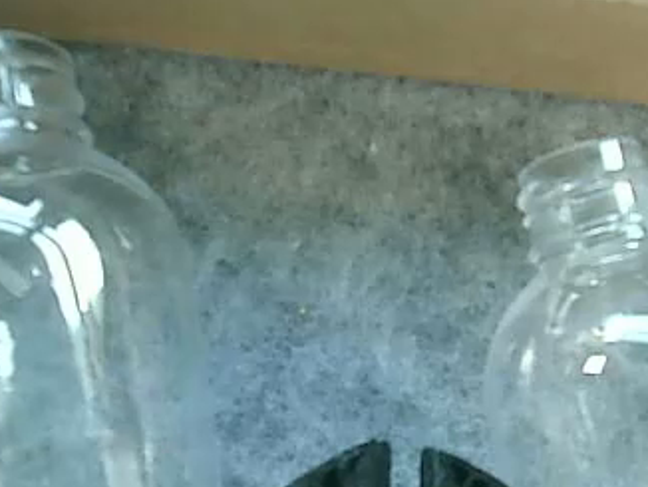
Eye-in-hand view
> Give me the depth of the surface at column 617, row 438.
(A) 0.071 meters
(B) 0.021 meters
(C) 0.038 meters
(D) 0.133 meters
(D) 0.133 meters
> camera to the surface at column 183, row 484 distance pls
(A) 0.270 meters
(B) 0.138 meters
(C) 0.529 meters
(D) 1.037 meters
(B) 0.138 meters
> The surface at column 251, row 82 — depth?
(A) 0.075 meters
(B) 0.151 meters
(B) 0.151 meters
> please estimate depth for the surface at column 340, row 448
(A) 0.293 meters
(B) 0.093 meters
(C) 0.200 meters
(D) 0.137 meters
(D) 0.137 meters
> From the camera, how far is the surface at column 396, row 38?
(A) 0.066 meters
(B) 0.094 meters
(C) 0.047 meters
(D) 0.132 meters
(D) 0.132 meters
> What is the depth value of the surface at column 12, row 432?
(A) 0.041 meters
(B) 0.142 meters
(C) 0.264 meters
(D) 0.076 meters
(B) 0.142 meters
